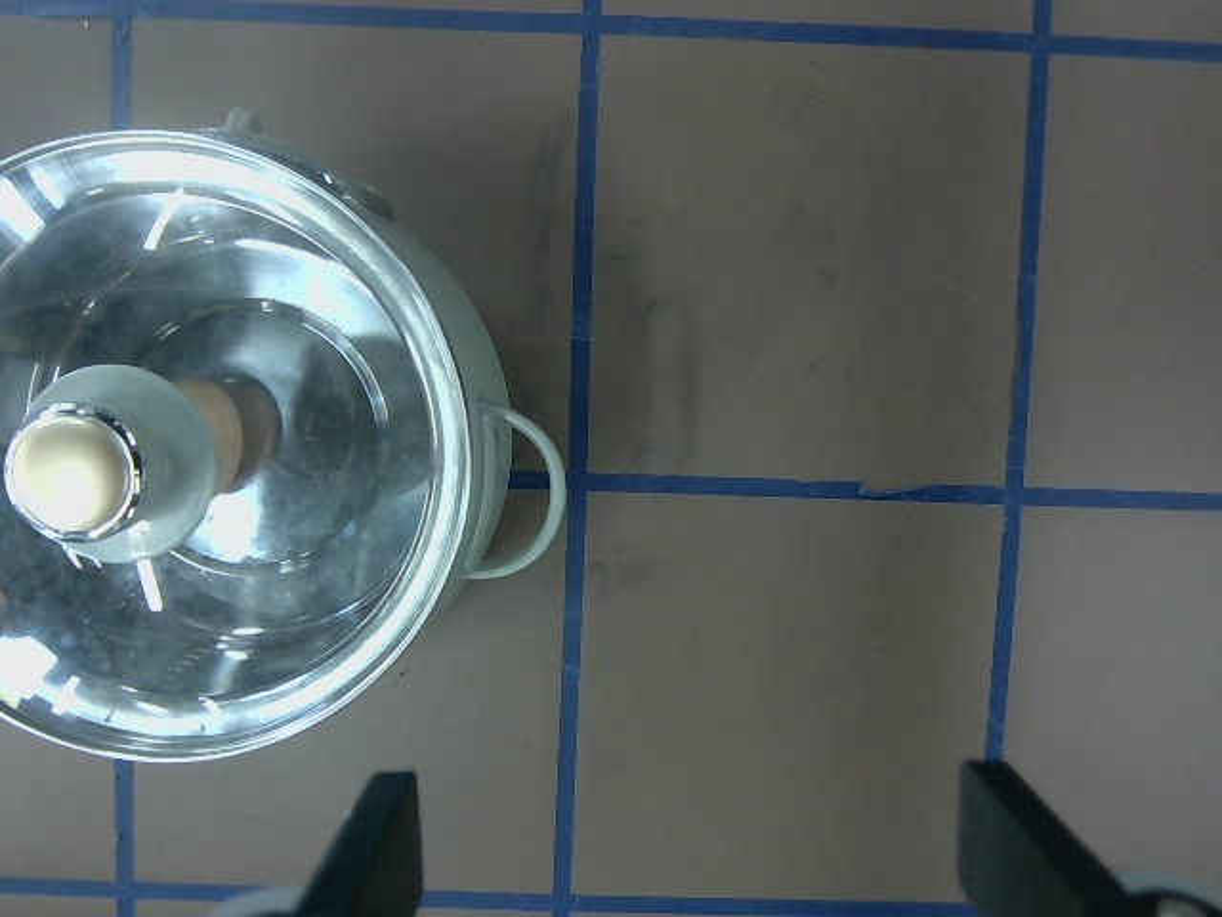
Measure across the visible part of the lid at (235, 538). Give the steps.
Actual span ≈ 23.6 cm
Edges: (235, 148), (235, 751)
Span in pixels = 751 - 148 = 603 px
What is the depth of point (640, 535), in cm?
47.9
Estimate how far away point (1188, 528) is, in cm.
48.4
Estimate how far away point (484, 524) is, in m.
0.380
